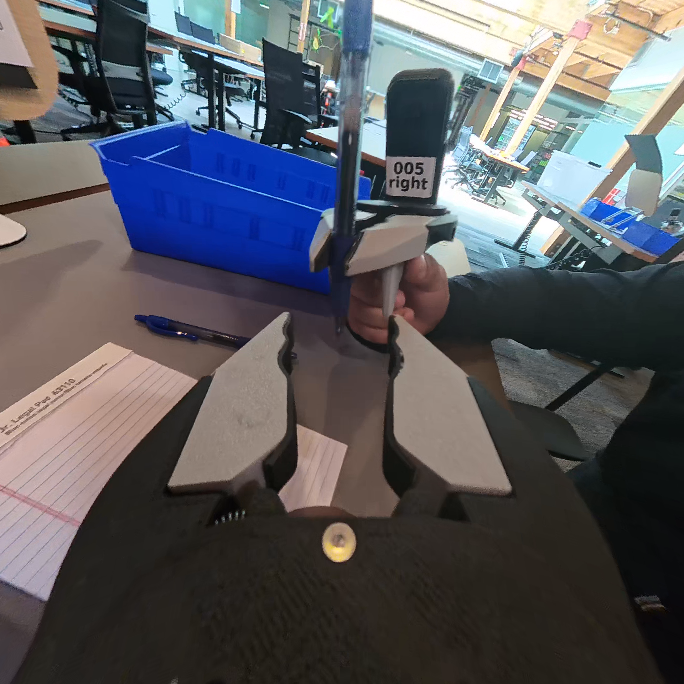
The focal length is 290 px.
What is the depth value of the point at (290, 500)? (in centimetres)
The distance from the camera to the point at (290, 500) is 18.1 cm.
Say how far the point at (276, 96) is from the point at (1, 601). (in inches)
The real-world distance between the point at (276, 96) and the point at (1, 601) is approximately 102.2 in.
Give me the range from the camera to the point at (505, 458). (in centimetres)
From the viewpoint of this photo, the point at (505, 458) is 6.8 cm away.
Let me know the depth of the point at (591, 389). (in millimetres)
The camera is separated from the point at (591, 389) by 1845 mm.
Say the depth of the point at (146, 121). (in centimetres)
From where the picture was taken, the point at (146, 121) is about 272.8 cm away.
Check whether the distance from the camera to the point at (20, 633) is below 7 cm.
no
